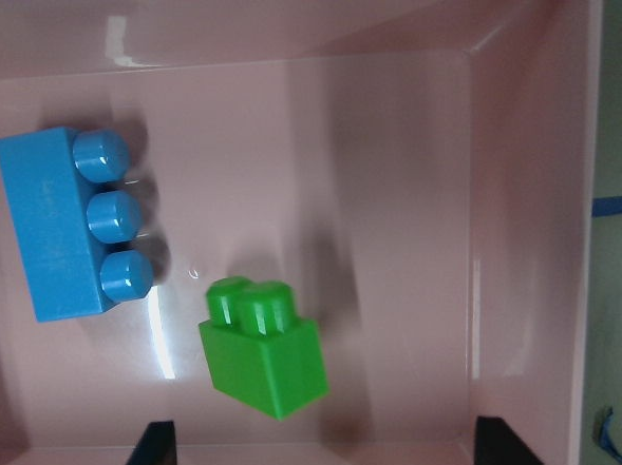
> In the direction the gripper is pointing, how far off is the blue brick at pixel (61, 238)? In cm, please.
9.1
> How much should the end effector move right or left, up or down, and forward or back to get to the green brick at pixel (263, 348)? In cm, please.
left by 2.2 / up by 1.3 / forward by 5.3
> From the wrist camera's point of view, how high or low is the blue brick at pixel (61, 238) relative to the gripper's aim? In cm, please.
up by 5.8
> Identify whether the blue brick at pixel (61, 238) is left or right of the gripper in the image.
left
